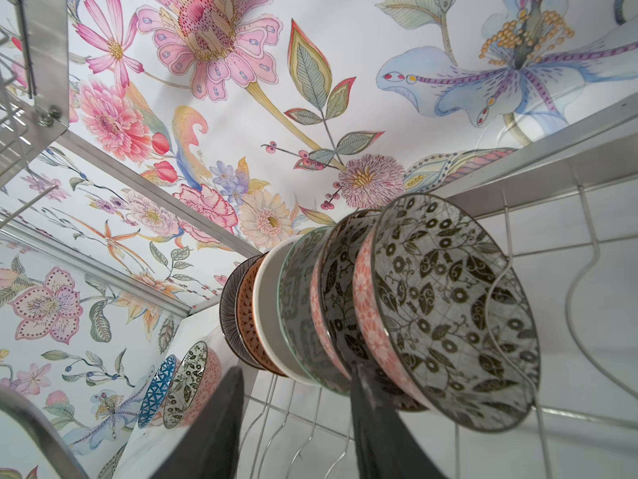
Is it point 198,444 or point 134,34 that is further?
point 134,34

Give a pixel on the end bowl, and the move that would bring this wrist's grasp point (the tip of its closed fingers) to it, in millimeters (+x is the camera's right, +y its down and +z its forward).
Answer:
(455, 311), offset (101, -1, 97)

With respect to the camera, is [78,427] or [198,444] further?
[78,427]

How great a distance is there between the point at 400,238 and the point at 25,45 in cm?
30.5

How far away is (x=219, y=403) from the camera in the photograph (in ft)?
0.242

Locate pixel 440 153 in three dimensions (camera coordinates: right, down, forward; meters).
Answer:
(0.142, -0.097, 0.327)

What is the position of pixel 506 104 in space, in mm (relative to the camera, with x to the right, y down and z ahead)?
(186, -127, 281)

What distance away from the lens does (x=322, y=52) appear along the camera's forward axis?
265 mm

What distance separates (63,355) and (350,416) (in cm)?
76.0

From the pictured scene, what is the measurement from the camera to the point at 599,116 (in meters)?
0.255

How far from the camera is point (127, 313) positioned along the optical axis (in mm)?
729

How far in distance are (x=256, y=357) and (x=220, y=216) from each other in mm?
312

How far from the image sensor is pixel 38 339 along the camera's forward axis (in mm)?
585

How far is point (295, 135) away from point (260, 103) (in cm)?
5.6

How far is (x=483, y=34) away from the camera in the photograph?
24.2cm

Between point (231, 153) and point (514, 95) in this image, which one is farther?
point (231, 153)

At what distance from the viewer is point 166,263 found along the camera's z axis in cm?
64.5

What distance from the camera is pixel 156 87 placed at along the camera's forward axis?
1.015 ft
